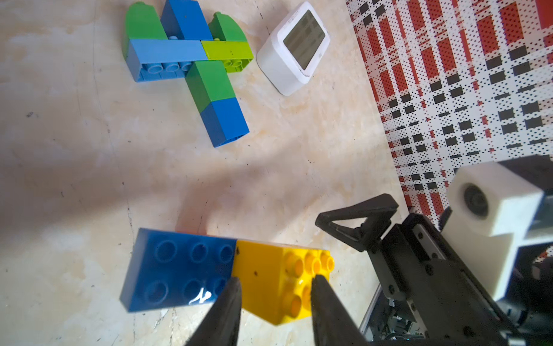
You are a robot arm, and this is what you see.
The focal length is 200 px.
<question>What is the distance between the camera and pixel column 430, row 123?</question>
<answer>Roughly 53.7 centimeters</answer>
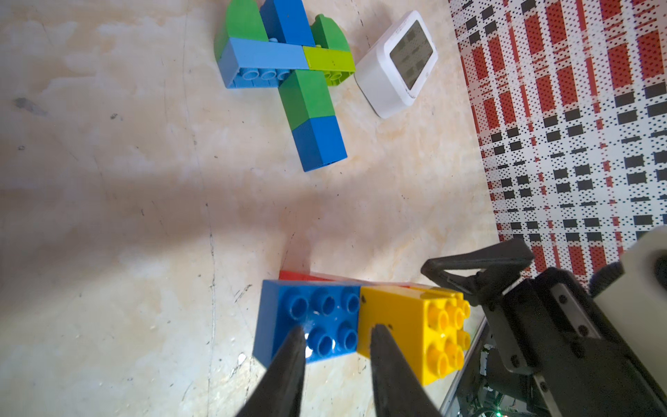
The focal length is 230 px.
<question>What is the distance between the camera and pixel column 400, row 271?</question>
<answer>Roughly 31.0 centimeters</answer>
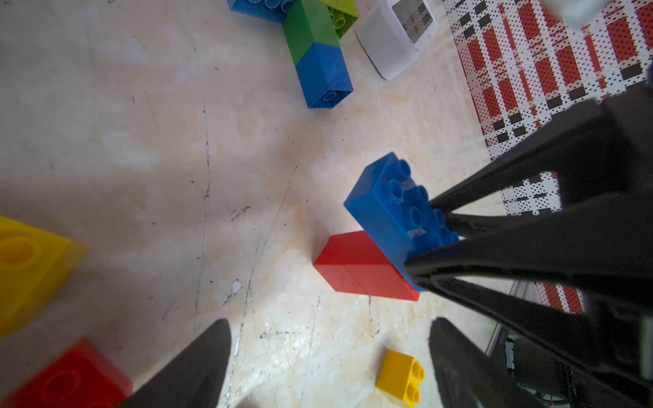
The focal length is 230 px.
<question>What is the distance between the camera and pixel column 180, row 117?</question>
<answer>Roughly 14.4 centimeters</answer>
